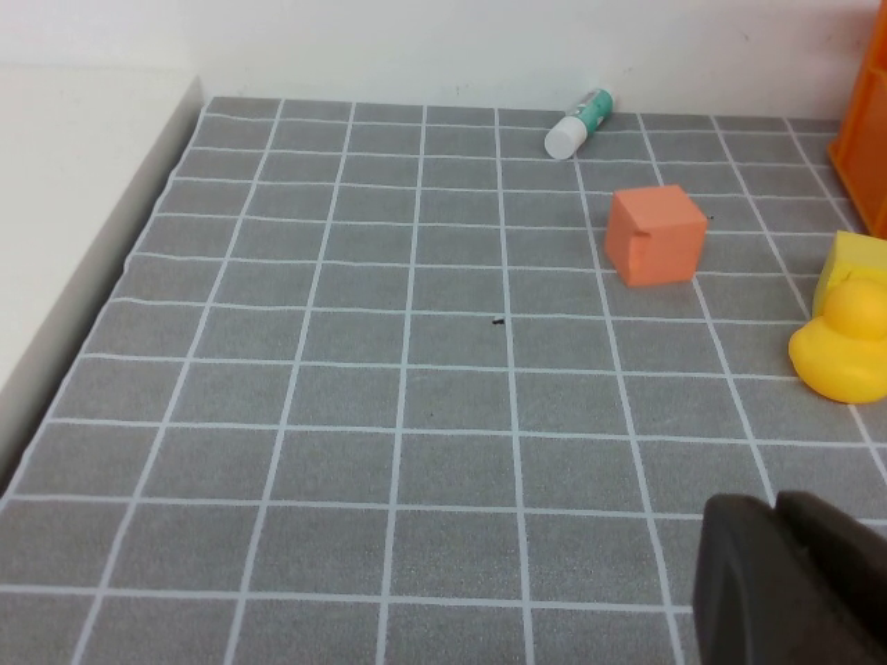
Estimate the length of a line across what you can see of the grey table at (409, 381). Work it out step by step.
True size ≈ 33.8 cm
Edges: (65, 381), (797, 381)
Size in pixels = 797 - 65 = 732 px
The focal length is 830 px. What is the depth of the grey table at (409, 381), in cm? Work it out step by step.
Distance = focal length × true size / size in pixels = 830 × 33.8 / 732 = 38.3 cm
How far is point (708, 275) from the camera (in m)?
0.459
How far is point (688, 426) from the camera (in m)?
0.370
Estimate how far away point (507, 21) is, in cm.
57.9
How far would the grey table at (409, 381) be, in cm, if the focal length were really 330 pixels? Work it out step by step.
Distance = focal length × true size / size in pixels = 330 × 33.8 / 732 = 15.2 cm
